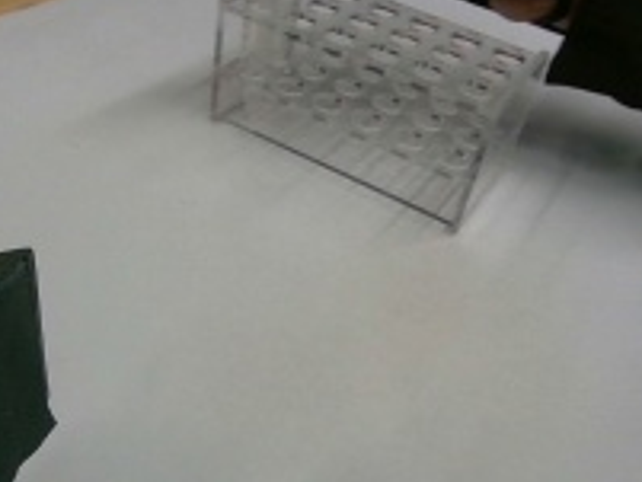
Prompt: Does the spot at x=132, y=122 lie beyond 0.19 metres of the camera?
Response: yes

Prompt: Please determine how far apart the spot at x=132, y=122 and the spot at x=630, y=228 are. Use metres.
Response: 0.279 metres

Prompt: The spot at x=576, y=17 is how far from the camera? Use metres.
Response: 0.362 metres

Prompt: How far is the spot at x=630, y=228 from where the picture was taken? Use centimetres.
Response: 38.1 centimetres

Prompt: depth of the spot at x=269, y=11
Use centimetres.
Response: 35.8 centimetres

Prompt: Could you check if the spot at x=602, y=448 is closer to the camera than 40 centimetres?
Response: yes

